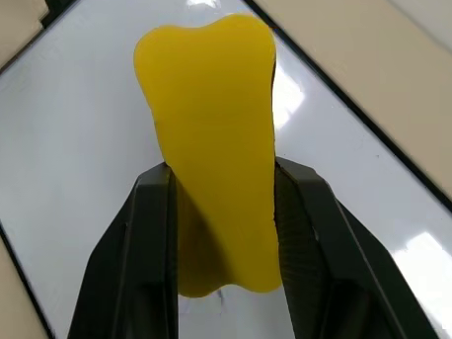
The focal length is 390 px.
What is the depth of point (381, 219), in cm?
17.4
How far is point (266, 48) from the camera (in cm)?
8.9
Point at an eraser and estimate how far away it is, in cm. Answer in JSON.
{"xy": [214, 139], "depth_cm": 8.9}
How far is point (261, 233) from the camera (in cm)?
9.2
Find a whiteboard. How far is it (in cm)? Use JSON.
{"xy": [62, 168], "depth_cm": 22.9}
